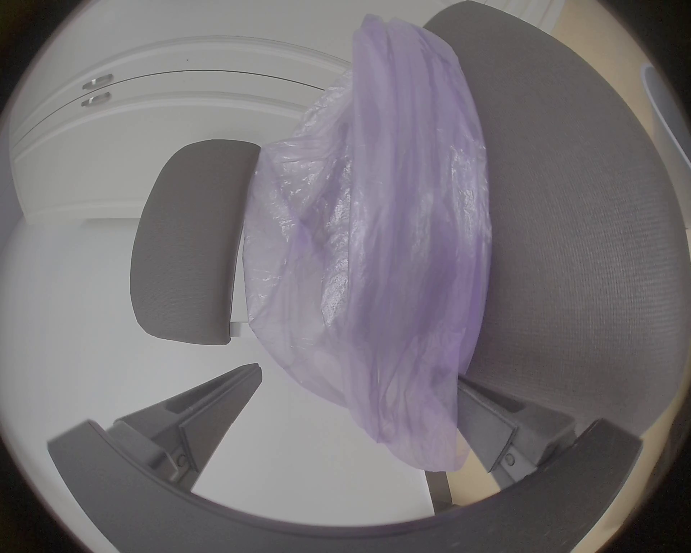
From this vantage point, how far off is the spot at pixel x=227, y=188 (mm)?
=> 276 mm
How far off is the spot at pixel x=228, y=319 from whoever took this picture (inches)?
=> 10.3 in
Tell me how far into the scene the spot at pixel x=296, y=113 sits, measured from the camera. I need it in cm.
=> 31.4 cm
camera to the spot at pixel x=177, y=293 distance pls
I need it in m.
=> 0.222 m
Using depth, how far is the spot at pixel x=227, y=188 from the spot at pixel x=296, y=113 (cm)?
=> 22.3 cm
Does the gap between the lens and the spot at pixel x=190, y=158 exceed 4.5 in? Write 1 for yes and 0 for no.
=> 1
